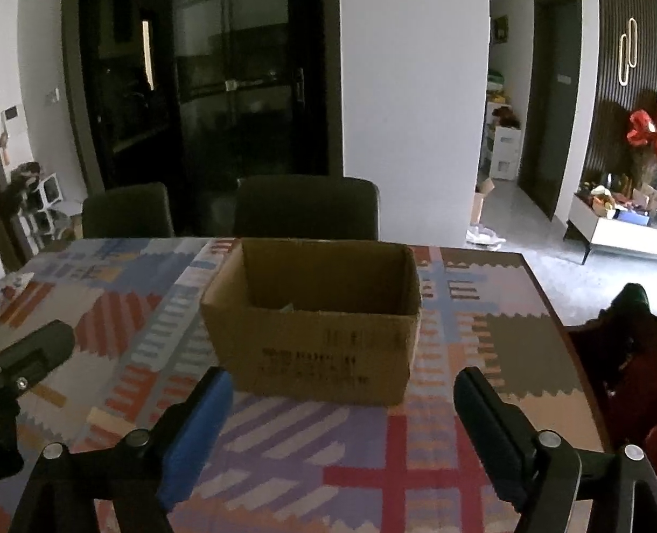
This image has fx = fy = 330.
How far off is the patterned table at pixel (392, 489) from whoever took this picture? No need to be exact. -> 29 centimeters.
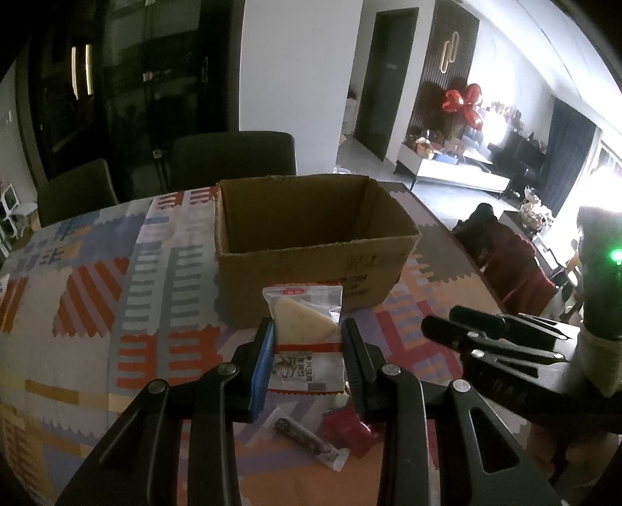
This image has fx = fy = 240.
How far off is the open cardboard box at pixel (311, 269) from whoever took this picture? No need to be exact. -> 25 centimeters.
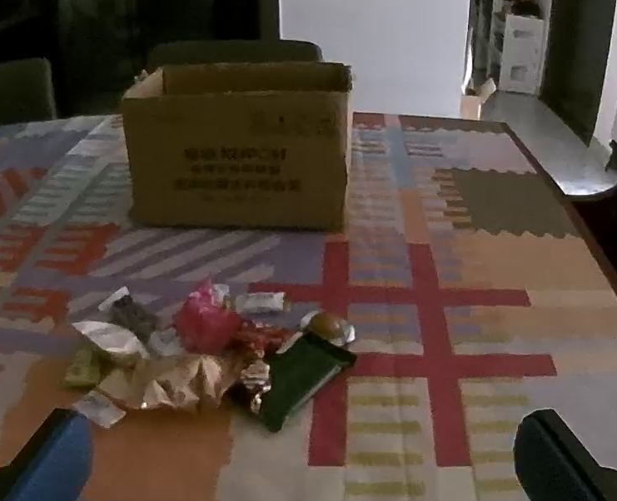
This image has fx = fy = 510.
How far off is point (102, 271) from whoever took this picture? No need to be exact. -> 50 centimeters.
